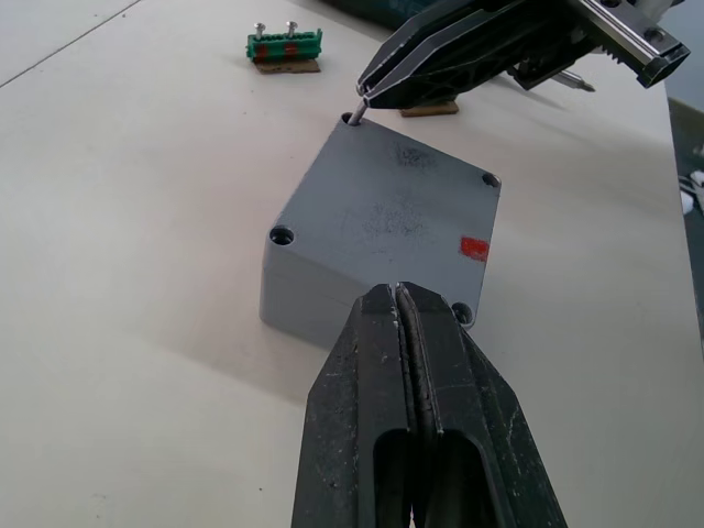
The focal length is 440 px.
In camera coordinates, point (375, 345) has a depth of 0.069 meters.
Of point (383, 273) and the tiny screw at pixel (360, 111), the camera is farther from the tiny screw at pixel (360, 111).
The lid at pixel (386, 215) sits 0.146 meters from the camera.
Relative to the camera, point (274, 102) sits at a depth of 0.253 meters.
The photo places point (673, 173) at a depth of 0.316 meters.
